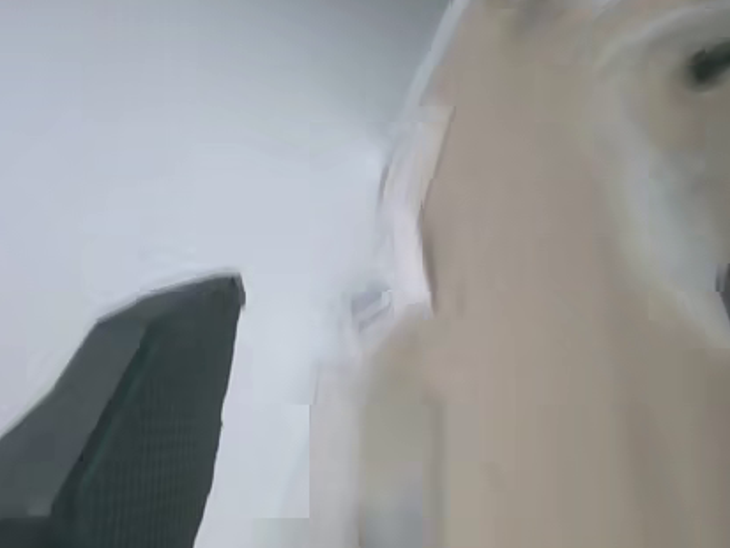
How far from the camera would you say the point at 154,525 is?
0.237 ft

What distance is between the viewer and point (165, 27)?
0.848 meters

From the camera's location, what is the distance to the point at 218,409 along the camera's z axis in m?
0.092

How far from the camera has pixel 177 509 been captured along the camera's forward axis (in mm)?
77

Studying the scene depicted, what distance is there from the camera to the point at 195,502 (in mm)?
82

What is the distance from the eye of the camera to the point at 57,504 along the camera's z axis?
0.063 metres

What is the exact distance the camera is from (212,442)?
8.9 cm

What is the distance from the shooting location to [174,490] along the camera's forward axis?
0.251ft
